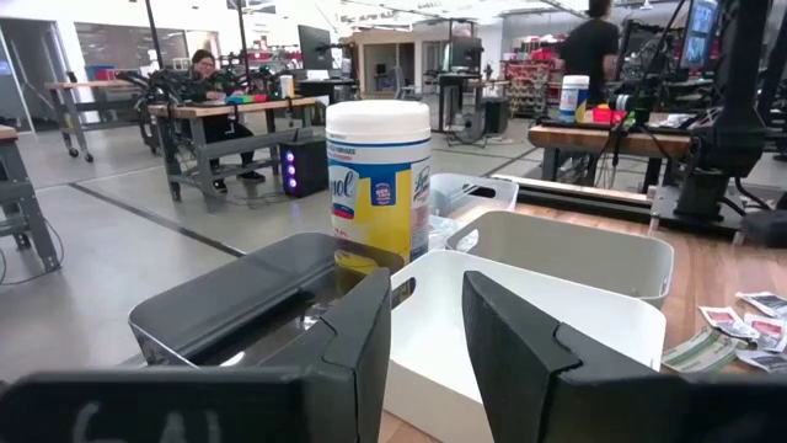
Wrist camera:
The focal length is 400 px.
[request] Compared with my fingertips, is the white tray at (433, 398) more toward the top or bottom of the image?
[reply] Bottom
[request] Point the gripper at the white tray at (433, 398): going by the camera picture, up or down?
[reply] Down
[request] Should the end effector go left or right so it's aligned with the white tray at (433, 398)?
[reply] Right
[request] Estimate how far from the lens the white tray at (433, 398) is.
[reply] 26.2 cm
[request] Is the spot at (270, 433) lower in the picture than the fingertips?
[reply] Yes
